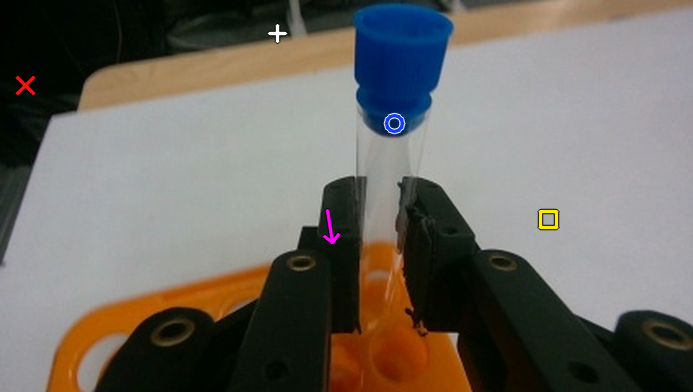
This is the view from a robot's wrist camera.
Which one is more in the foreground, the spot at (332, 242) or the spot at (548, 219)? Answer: spot at (332, 242)
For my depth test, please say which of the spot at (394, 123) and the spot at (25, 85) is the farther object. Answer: spot at (25, 85)
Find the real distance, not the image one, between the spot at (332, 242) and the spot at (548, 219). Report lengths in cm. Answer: 17.3
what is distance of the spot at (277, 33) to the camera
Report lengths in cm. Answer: 156.9
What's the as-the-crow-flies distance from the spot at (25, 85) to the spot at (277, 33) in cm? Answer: 92.3
